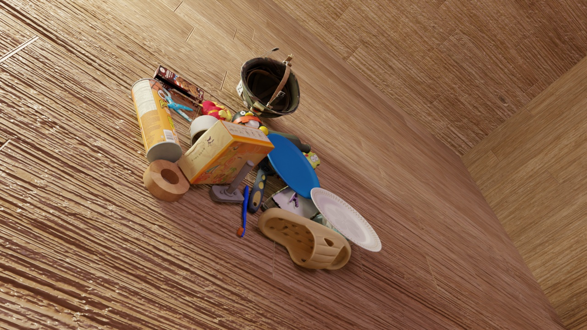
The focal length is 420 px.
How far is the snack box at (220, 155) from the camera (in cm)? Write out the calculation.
Edges: (190, 183), (254, 128)
Real size across the line of sight ≈ 19.7 cm
Size in pixels = sqrt((254 - 190)^2 + (183 - 128)^2) = 84 px
Depth = focal length * real size / size in pixels = 420 * 19.7 / 84 = 98.5 cm
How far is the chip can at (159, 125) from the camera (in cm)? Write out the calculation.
Edges: (146, 78), (165, 160)
Real size across the line of sight ≈ 19.2 cm
Size in pixels = sqrt((165 - 146)^2 + (160 - 78)^2) = 84 px
Depth = focal length * real size / size in pixels = 420 * 19.2 / 84 = 96.0 cm
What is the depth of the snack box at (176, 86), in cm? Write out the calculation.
Edges: (155, 70), (203, 100)
Real size across the line of sight ≈ 15.8 cm
Size in pixels = sqrt((203 - 155)^2 + (100 - 70)^2) = 57 px
Depth = focal length * real size / size in pixels = 420 * 15.8 / 57 = 116.4 cm
